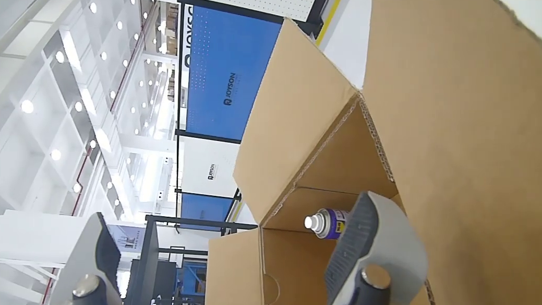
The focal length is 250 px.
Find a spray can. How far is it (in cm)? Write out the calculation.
Position in the image: (322, 224)
Edges: (324, 238), (327, 208)
Size in pixels = √((327 − 324)² + (238 − 208)²) = 30 px
True size ≈ 4.2 cm
Distance = focal length × true size ÷ size in pixels = 250 × 4.2 ÷ 30 = 35.0 cm
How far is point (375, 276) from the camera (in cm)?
7.3
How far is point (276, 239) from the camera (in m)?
0.46
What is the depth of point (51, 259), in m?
3.23
